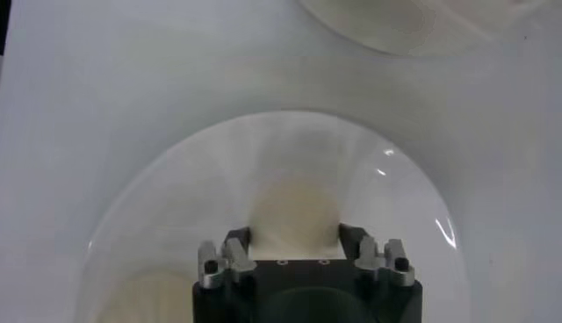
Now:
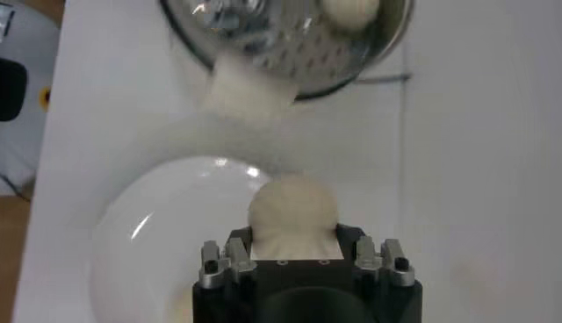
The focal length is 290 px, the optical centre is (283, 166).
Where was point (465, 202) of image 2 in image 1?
out of view
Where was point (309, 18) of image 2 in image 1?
out of view
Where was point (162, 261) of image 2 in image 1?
hidden
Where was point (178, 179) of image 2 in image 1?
[247, 152]
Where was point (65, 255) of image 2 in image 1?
[44, 276]
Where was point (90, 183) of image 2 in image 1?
[88, 147]
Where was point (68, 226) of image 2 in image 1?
[51, 225]
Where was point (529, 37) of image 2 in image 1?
out of view
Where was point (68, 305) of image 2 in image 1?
out of view
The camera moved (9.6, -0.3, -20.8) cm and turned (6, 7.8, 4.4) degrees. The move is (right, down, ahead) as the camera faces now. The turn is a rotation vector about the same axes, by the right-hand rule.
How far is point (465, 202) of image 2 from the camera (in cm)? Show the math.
Same point in image 1: out of view, so can't triangulate
Estimated depth ≈ 43.3 cm
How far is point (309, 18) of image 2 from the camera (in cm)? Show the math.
Same point in image 1: out of view, so can't triangulate
Estimated depth ≈ 36.8 cm
